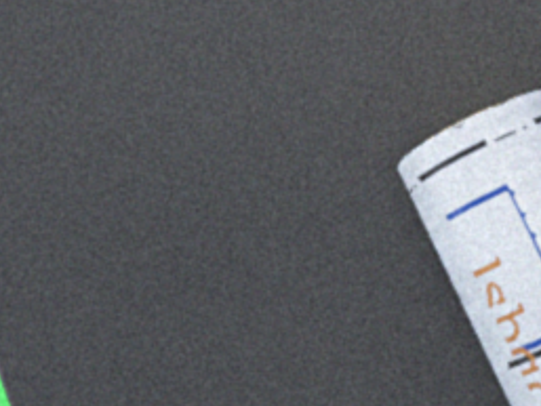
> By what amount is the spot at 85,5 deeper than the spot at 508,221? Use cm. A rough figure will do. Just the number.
4
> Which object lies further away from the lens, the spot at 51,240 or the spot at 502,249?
spot at 51,240
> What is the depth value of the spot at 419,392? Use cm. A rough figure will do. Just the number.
15
